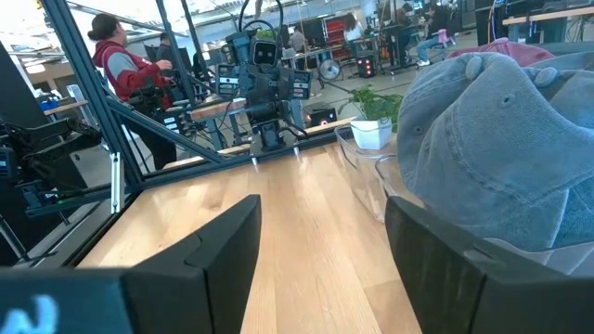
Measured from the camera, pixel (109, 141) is 0.71 meters away.
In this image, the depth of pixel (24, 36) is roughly 3.39 meters.
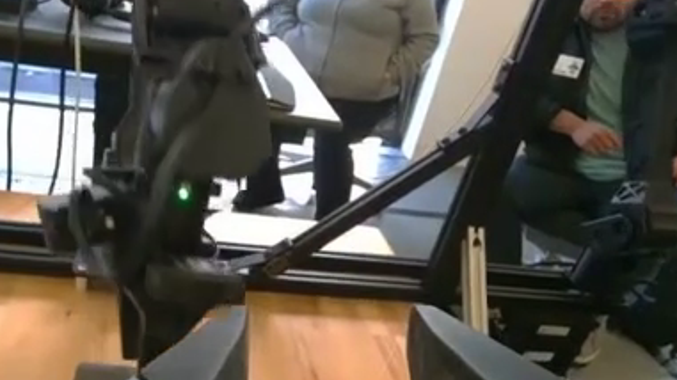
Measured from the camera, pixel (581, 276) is 0.79 meters away.
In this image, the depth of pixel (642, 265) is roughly 0.76 meters.
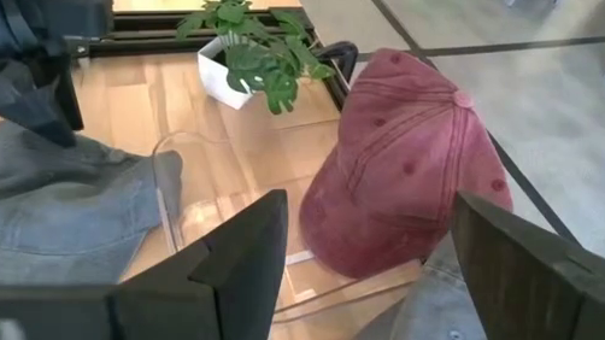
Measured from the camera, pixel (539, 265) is 0.07 meters away.
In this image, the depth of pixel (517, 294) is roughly 0.07 meters.
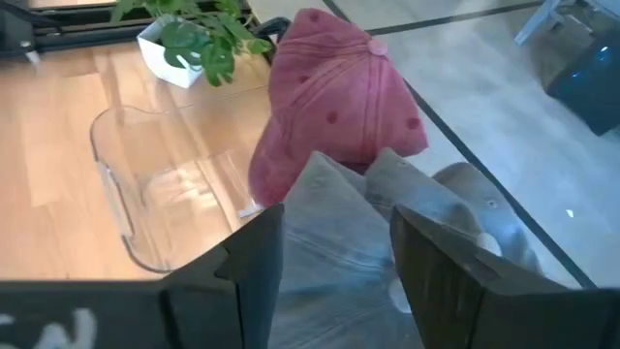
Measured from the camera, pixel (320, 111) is 0.27 meters away.
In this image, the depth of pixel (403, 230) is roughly 0.09 meters.
